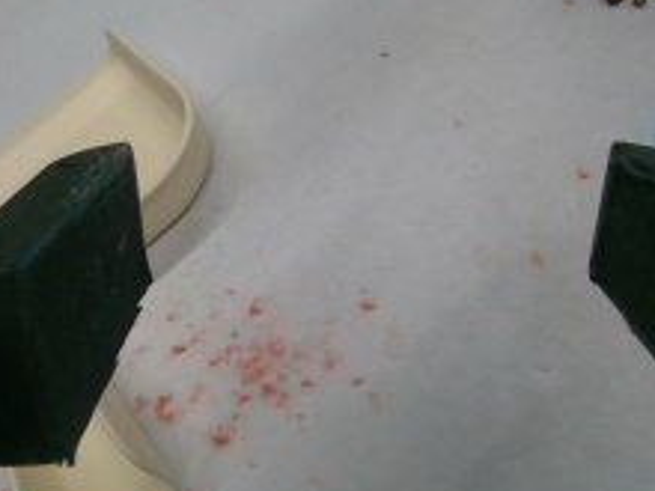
Q: Estimate how far from the lens point 156,465 is.
A: 16.5 centimetres
Q: How far is it from point 459,447 over to point 486,191?
A: 7.2 centimetres
Q: Camera distance of point 421,34?
A: 22.6 centimetres
Q: What is the depth value of point 653,7?
A: 20.0 centimetres
Q: Check whether the distance from the camera to point 549,340 exceeds 10 centimetres. Reply YES or NO.
A: YES
Q: Point 486,191 vs point 459,447: how much deeper into the scene is the first?
A: 3.4 centimetres
